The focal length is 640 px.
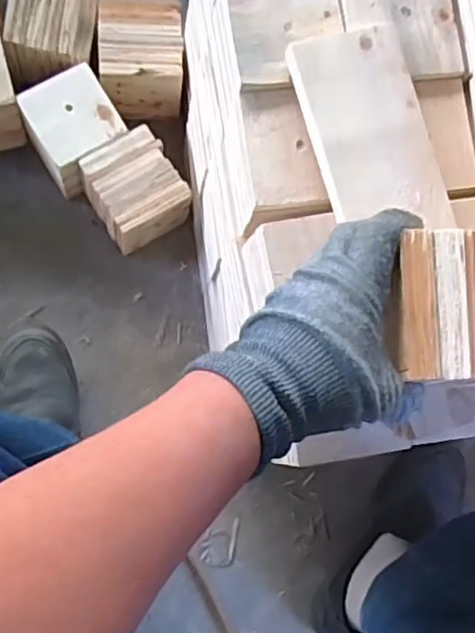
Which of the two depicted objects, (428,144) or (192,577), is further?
(192,577)

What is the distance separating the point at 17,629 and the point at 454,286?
0.995ft

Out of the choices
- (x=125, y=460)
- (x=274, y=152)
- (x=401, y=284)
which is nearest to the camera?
(x=125, y=460)

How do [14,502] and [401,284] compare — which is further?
[401,284]

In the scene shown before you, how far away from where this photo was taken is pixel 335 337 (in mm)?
359

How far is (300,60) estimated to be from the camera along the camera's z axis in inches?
19.46

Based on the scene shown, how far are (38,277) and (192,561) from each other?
38.4cm

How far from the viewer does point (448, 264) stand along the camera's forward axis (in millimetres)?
394

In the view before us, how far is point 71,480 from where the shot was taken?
260mm

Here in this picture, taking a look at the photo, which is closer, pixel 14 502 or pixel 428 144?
pixel 14 502

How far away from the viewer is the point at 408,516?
2.401 feet

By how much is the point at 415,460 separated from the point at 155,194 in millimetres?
433

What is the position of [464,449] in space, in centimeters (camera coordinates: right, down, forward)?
(28.9, 17.1, 81.4)

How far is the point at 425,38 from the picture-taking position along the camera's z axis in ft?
1.770

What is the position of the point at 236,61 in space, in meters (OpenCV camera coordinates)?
(-0.001, -0.192, 0.510)

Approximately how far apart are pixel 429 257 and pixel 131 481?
0.754 ft

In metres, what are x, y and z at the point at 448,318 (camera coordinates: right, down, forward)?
(0.126, 0.002, 0.390)

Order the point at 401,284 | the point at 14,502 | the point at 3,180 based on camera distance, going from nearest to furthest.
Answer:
the point at 14,502
the point at 401,284
the point at 3,180

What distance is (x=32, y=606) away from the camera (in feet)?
0.705

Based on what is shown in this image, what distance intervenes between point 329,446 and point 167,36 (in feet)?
1.739

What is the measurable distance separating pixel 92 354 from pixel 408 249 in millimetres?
462

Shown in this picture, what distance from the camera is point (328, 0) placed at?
0.535 meters

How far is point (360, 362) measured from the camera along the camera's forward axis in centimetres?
36.1
